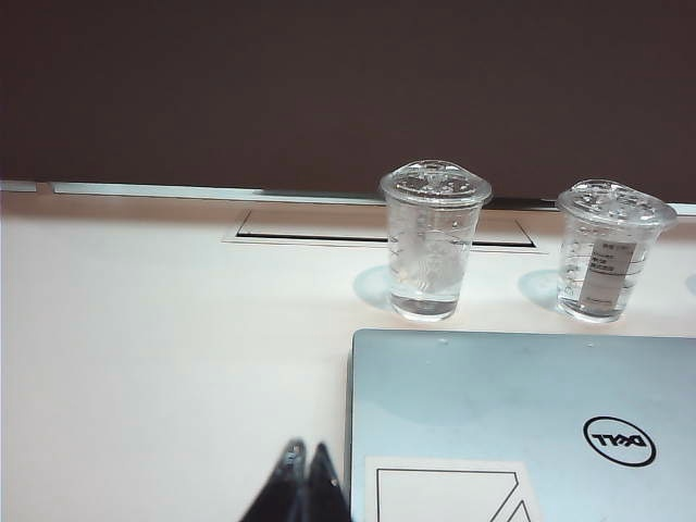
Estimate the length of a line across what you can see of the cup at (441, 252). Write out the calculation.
True size ≈ 14.6 cm
Endpoints: (433, 160), (447, 317)
Size in pixels = √((447 − 433)² + (317 − 160)²) = 158 px
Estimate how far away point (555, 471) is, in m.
0.282
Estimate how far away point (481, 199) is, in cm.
40.5
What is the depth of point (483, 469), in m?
0.281
